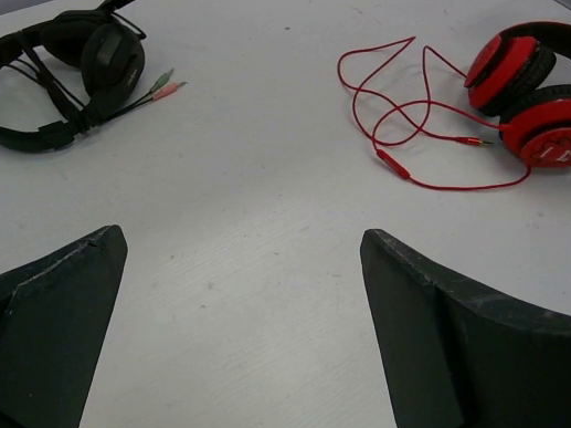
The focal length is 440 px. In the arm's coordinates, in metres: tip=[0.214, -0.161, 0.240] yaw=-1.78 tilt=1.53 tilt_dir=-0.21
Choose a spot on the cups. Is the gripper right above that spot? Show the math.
Cups: pixel (508, 72)
Spot straight below the gripper: (240, 388)
Gap right in the image: about 0.266 m
Gap up in the image: about 0.285 m
Image right, in the arm's axes = (cos(yaw), sin(yaw)) = (cos(-1.78), sin(-1.78)) = (-0.208, -0.978)
Image up, in the arm's axes = (-sin(yaw), cos(yaw)) = (0.978, -0.208)
Move = gap right * image right + gap up * image up = 0.266 * (-0.208, -0.978) + 0.285 * (0.978, -0.208) = (0.223, -0.319) m
Goal = tip + move = (0.214, -0.161) + (0.223, -0.319) = (0.437, -0.480) m
Length of the move = sqrt(0.223^2 + (-0.319)^2) = 0.389 m
Lined up (within 0.02 m)? 0.389 >= 0.02, so no
